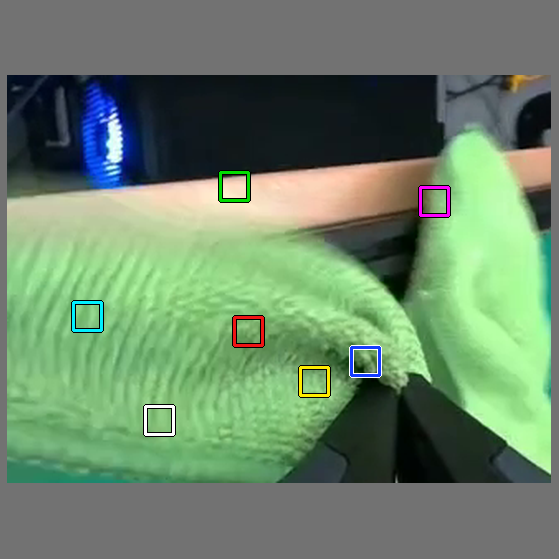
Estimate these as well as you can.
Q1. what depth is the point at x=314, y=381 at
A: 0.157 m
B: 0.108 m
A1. B

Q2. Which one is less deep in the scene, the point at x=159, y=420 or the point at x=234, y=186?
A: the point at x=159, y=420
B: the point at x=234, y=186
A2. A

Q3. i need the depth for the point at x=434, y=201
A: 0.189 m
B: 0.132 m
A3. A

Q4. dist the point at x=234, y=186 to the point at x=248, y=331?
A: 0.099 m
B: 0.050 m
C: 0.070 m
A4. C

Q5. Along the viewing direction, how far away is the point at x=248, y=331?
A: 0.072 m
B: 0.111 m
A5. B

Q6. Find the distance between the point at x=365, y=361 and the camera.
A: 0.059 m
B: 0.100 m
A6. B

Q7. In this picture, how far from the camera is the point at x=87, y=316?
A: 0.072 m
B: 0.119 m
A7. B

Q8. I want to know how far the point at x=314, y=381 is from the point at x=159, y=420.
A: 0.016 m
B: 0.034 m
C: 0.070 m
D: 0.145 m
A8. B

